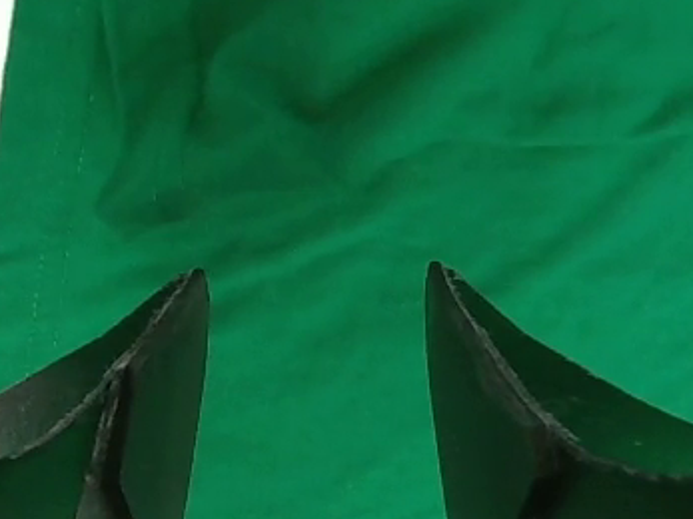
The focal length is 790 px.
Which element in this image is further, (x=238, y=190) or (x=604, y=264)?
(x=604, y=264)

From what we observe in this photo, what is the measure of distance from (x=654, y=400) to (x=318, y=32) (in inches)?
6.21

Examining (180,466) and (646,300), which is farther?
(646,300)

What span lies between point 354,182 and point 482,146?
0.035 m

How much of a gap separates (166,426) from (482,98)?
12.2 centimetres

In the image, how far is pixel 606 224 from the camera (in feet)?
0.726

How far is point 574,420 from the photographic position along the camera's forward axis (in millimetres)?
82

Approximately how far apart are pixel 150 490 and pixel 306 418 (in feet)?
0.403

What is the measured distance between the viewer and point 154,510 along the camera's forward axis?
0.347 ft

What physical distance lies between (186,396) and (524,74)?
0.121 metres

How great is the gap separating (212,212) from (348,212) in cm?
3.5

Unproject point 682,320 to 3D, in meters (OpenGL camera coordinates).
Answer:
(0.101, -0.018, -0.241)

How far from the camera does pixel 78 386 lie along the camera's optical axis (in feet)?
0.301

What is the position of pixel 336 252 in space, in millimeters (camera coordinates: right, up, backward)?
(-3, 2, -206)

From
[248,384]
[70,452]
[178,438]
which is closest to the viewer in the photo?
[70,452]

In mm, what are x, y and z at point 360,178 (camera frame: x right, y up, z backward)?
(3, 21, -199)

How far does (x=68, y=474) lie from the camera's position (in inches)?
2.81

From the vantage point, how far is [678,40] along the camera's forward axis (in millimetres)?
204

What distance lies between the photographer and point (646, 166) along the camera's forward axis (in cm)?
21.7

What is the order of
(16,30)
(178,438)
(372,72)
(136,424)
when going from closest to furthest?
(136,424) → (178,438) → (16,30) → (372,72)

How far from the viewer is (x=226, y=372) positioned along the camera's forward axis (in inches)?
8.41

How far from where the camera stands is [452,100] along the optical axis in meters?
0.196
